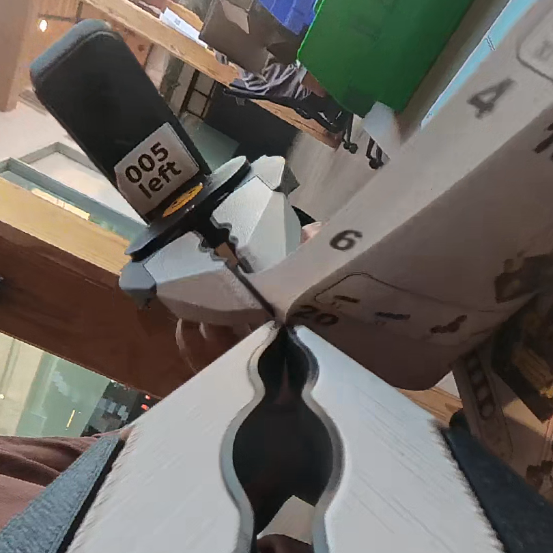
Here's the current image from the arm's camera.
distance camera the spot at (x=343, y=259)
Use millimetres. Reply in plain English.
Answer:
131 mm, roughly.
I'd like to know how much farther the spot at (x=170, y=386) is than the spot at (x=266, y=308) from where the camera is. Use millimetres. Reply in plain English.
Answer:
Just about 763 mm.
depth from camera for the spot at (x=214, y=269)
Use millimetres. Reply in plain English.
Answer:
Approximately 180 mm.
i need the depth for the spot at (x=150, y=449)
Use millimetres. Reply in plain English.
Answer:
I'd estimate 89 mm.
